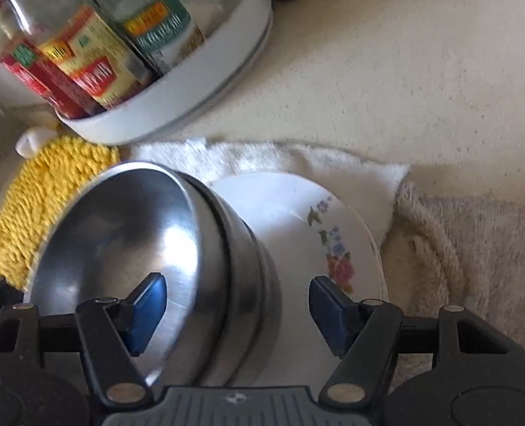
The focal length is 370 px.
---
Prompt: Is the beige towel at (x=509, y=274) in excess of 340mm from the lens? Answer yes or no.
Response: no

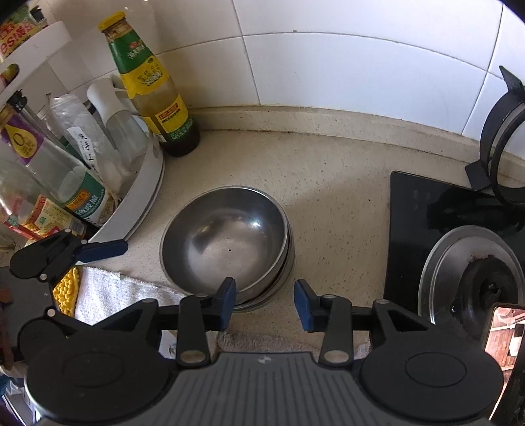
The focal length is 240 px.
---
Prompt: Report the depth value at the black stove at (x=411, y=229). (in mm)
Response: 270

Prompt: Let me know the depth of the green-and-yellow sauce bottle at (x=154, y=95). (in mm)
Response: 282

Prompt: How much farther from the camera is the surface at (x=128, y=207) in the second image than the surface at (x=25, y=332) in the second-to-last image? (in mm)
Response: 243

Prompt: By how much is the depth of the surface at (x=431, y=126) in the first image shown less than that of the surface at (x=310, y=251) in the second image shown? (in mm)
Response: 39

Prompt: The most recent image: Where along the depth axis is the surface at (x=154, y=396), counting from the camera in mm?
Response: 40

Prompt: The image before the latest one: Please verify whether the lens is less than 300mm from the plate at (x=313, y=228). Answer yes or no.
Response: yes

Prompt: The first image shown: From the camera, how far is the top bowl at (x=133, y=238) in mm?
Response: 170

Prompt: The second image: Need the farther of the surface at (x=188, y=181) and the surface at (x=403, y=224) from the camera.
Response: surface at (x=188, y=181)

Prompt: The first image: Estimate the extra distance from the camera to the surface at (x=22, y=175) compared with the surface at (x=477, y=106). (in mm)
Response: 214

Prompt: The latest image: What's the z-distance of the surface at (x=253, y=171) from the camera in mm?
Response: 356

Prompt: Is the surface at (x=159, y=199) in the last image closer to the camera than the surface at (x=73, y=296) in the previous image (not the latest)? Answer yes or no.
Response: no

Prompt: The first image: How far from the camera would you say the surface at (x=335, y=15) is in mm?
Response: 356

